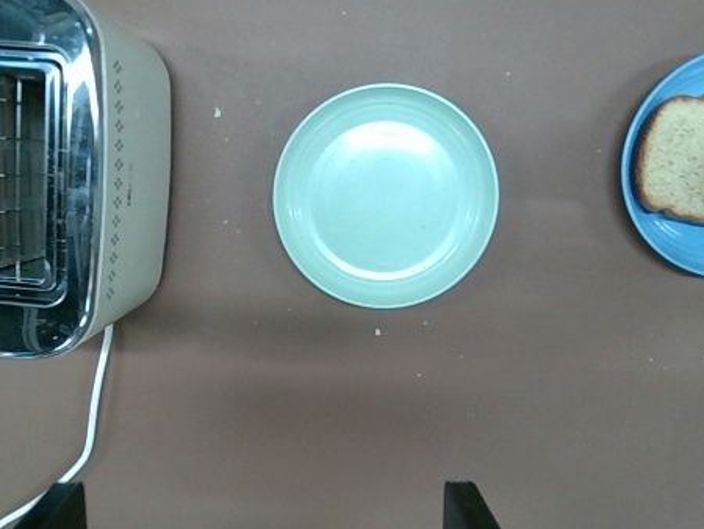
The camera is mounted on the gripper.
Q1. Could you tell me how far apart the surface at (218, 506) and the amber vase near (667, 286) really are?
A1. Not found.

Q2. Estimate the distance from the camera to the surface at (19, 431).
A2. 598 millimetres.

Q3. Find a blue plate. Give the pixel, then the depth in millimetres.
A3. (676, 240), 566 millimetres

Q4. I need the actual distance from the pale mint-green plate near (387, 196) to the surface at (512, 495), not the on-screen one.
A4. 324 millimetres.

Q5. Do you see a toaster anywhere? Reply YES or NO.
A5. YES.

